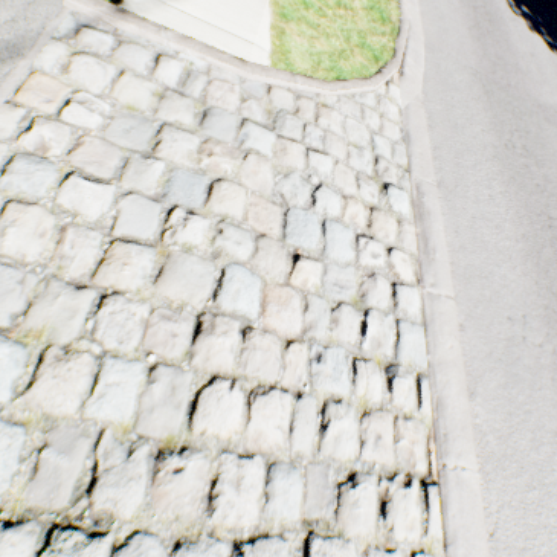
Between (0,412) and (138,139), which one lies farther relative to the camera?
(138,139)

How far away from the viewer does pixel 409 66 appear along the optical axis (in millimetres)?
5892

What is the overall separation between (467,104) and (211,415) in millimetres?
5430

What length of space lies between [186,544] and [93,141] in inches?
93.5

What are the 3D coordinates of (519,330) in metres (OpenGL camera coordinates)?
(2.23, -0.46, -4.39)

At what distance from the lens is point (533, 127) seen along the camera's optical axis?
6885 mm

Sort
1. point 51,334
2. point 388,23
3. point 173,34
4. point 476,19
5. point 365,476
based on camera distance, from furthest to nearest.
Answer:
point 476,19
point 388,23
point 173,34
point 365,476
point 51,334

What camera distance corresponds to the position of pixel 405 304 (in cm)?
387

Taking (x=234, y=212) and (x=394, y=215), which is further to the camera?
(x=394, y=215)

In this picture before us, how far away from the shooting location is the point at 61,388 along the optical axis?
101 inches

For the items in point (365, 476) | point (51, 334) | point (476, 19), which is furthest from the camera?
point (476, 19)

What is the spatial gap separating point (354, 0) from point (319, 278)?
171 inches

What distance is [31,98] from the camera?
126 inches

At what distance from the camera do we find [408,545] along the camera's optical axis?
9.90 ft

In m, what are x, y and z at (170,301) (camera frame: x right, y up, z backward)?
(-0.61, -0.11, -2.98)

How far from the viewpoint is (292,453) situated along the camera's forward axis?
9.55 ft

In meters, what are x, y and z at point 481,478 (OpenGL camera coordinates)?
(1.41, -1.34, -3.47)

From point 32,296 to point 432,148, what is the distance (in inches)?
165

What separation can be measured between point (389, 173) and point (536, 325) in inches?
79.5

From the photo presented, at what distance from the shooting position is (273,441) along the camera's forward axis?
2888 millimetres

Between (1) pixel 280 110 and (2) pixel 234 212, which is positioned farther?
(1) pixel 280 110

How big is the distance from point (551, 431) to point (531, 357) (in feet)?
2.00

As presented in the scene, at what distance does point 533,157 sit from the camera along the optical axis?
20.8 feet
